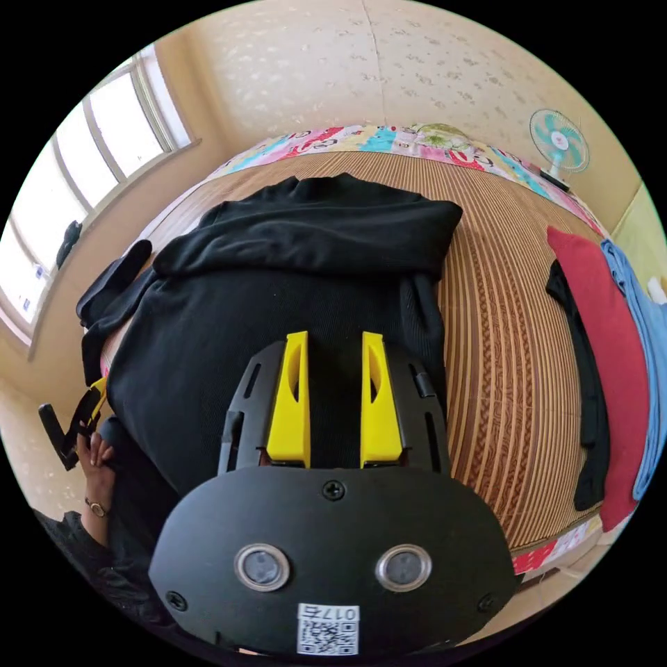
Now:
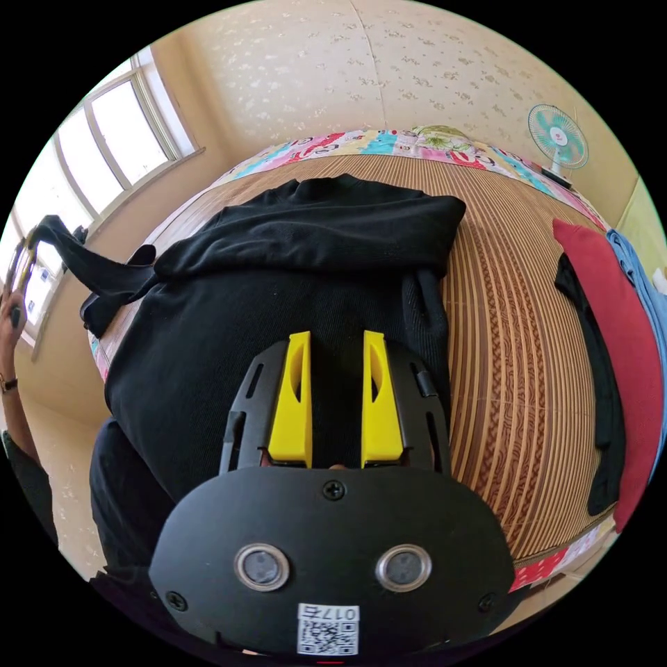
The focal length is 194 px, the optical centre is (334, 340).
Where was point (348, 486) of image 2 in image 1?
on the gripper
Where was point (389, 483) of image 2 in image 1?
on the gripper
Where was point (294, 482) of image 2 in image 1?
on the gripper
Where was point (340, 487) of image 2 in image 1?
on the gripper
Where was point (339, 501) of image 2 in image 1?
on the gripper
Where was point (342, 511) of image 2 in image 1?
on the gripper
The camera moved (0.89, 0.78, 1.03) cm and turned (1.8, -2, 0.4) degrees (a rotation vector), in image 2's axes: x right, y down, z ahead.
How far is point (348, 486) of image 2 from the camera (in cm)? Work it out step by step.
Match in image 1: it moves with the camera, so can't triangulate
Depth ≈ 4.6 cm
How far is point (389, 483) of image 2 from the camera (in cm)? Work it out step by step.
Match in image 1: it moves with the camera, so can't triangulate
Depth ≈ 4.5 cm
